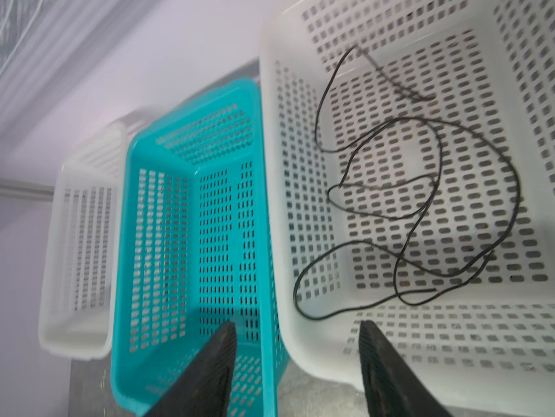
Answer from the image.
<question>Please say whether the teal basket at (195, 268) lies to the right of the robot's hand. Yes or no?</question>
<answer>No.</answer>
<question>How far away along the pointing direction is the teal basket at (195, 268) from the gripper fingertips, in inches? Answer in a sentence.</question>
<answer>Ignoring sideways offset, the teal basket at (195, 268) is ahead of the fingertips along the approach axis by 10.0 in.</answer>
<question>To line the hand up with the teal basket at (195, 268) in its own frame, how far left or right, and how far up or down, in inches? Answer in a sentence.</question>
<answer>The sideways and vertical offset from the gripper's axis to the teal basket at (195, 268) is 6.9 in left and 7.6 in down.</answer>
